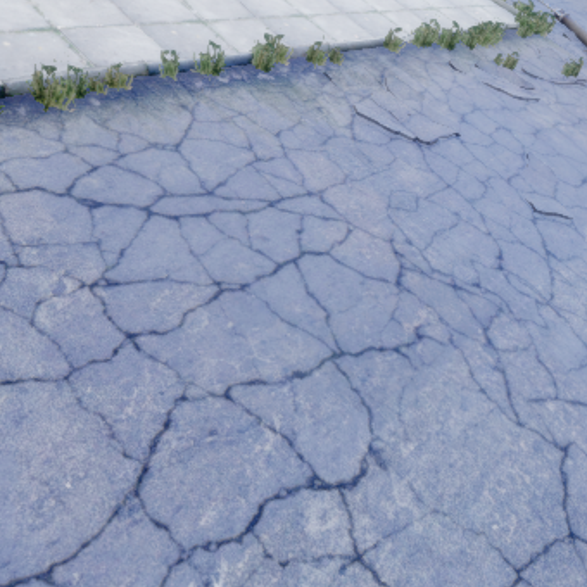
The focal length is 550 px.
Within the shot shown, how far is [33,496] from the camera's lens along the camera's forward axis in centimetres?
344

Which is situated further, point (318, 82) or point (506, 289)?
point (318, 82)

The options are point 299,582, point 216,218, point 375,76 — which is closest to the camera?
point 299,582

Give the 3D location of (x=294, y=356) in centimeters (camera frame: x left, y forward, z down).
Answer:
(-3, 445, 46)

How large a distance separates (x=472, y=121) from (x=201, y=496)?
6650mm

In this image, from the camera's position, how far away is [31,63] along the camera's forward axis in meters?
5.81

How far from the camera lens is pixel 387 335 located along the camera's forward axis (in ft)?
15.9

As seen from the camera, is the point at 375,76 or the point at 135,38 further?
the point at 375,76

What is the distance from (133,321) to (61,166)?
1.76 m

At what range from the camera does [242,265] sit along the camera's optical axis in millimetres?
4888

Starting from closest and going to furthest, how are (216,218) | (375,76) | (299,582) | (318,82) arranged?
(299,582), (216,218), (318,82), (375,76)

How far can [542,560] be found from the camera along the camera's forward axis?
397 cm

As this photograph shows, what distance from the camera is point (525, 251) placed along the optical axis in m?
6.22

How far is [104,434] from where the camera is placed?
3738mm

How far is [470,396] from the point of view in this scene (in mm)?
4676

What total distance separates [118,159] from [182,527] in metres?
3.28

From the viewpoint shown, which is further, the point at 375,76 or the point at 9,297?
the point at 375,76

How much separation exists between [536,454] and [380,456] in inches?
54.4

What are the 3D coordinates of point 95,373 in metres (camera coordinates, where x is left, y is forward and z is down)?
(1.27, 3.96, 0.49)

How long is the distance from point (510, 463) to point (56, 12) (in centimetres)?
683

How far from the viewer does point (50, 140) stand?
5.19m

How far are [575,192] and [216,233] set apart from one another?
17.9 ft

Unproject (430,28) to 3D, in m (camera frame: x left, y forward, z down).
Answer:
(-2.48, 9.19, -4.81)
